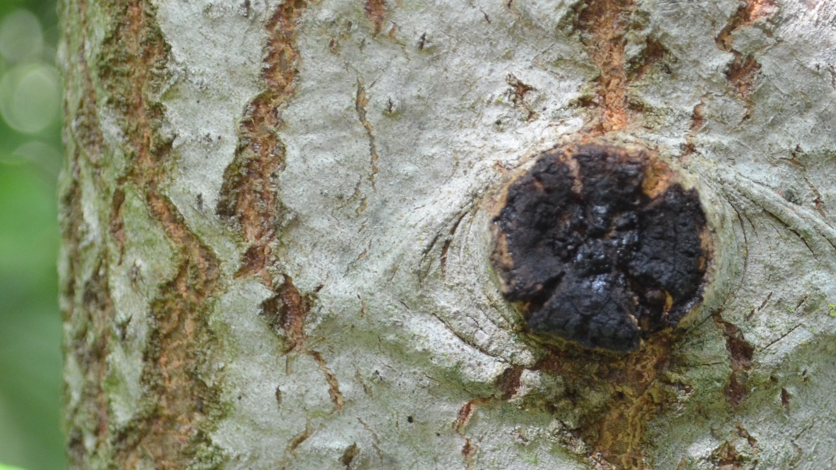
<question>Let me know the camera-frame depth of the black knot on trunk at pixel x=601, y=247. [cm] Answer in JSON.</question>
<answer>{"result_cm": 29.3}</answer>
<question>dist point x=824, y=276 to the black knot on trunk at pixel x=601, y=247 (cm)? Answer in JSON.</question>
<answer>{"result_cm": 4.1}</answer>
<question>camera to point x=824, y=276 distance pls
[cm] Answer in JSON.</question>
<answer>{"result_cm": 30.7}</answer>
